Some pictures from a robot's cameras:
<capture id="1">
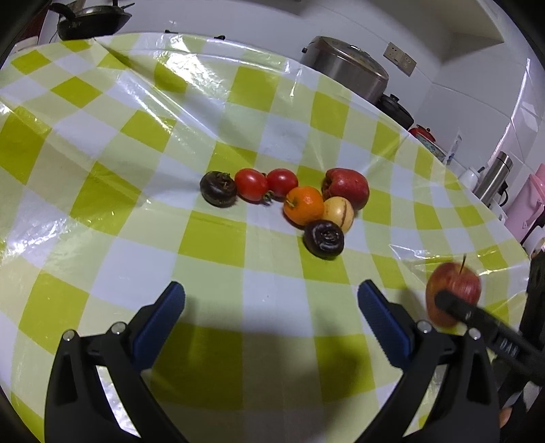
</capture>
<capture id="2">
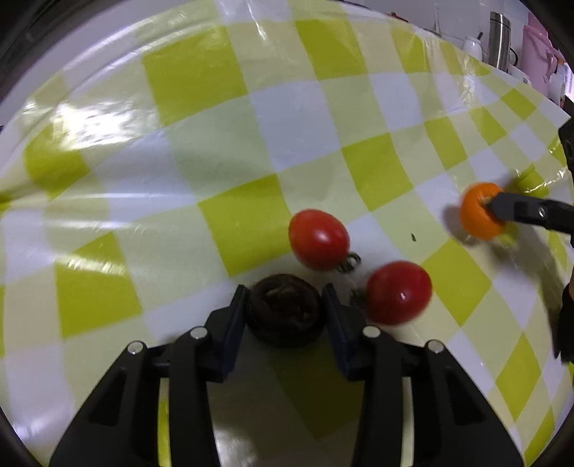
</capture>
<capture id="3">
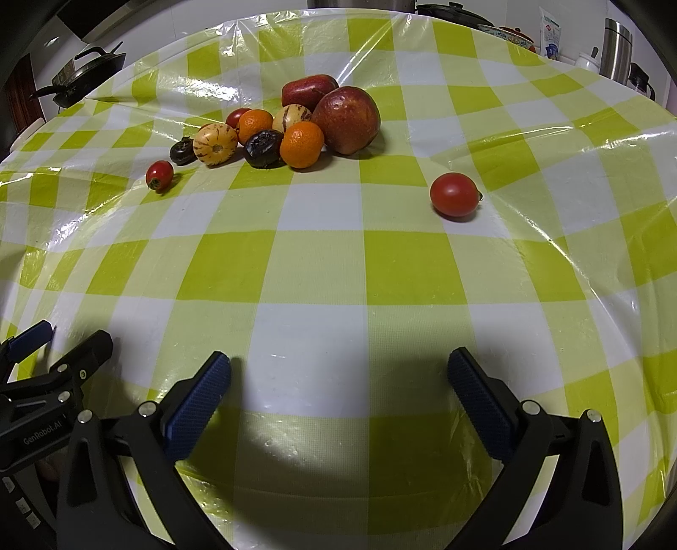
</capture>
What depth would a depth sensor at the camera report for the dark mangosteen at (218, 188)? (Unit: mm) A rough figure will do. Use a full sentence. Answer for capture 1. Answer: Relative to the camera, the dark mangosteen at (218, 188) sits at a depth of 205 millimeters.
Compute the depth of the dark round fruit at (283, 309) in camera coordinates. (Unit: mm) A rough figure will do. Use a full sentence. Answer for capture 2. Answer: The dark round fruit at (283, 309) lies at roughly 102 millimeters from the camera.
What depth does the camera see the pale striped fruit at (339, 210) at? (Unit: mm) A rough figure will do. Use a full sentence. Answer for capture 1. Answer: The distance from the camera to the pale striped fruit at (339, 210) is 225 millimeters.
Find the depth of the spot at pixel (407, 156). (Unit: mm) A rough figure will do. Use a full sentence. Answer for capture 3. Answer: As far as I can tell, the spot at pixel (407, 156) is 225 millimeters from the camera.
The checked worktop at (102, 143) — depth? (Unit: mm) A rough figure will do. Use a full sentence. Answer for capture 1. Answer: The z-distance from the camera to the checked worktop at (102, 143) is 131 millimeters.
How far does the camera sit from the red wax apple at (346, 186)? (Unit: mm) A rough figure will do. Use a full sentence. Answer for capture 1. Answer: As far as I can tell, the red wax apple at (346, 186) is 240 millimeters from the camera.
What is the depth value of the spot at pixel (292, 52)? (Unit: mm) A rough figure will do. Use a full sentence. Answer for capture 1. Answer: The estimated depth of the spot at pixel (292, 52) from the camera is 639 millimeters.
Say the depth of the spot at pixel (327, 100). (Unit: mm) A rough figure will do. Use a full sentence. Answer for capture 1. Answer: The spot at pixel (327, 100) appears at a camera distance of 249 millimeters.
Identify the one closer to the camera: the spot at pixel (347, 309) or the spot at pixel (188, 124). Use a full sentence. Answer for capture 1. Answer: In the comparison between the spot at pixel (347, 309) and the spot at pixel (188, 124), the closer to the camera is the spot at pixel (347, 309).
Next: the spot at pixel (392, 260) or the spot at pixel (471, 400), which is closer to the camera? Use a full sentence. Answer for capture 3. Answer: Of the spot at pixel (392, 260) and the spot at pixel (471, 400), the lower depth value goes to the spot at pixel (471, 400).
